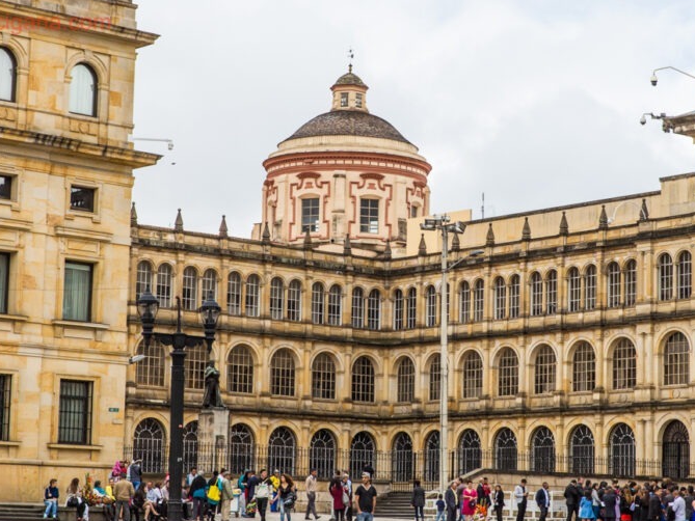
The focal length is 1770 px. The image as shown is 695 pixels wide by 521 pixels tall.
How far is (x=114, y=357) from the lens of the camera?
45.5 metres

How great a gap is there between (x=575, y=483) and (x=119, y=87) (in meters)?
16.0

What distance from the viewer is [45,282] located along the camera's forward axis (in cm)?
4426

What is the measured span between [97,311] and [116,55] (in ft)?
22.2

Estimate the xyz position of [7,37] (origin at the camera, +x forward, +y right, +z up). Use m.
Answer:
(44.26, -8.45, 5.55)

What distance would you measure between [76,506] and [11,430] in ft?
9.61

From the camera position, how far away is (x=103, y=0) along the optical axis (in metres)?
46.3

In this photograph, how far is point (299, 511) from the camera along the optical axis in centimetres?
6134

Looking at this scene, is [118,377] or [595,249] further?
[595,249]

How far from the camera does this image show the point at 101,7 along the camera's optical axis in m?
46.3

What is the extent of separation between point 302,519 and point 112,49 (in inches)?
554

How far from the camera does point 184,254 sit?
7912 cm

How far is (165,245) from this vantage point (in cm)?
7852

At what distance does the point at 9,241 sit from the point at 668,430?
37.3 metres

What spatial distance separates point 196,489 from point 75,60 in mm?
11488

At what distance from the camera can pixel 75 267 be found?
4514 centimetres

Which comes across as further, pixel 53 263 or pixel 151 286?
pixel 151 286

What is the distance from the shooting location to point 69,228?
147ft

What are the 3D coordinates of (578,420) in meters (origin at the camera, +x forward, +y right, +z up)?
(77.25, 10.13, -7.05)

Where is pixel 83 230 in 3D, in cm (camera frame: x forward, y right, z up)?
(4504, -669, 75)
